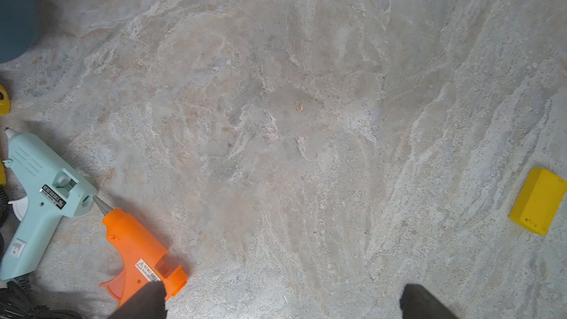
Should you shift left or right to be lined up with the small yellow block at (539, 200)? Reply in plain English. From the hand's current position, the small yellow block at (539, 200) is to the right.
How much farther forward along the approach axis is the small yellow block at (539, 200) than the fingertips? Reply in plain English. Along the tool axis, the small yellow block at (539, 200) sits beyond the tool tip by 16.0 centimeters.
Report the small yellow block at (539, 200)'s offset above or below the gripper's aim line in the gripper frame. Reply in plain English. In the gripper frame, the vertical correction needed to align with the small yellow block at (539, 200) is 8.0 centimeters down.
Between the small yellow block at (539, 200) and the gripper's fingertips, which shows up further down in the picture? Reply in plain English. The gripper's fingertips are further down in the picture.
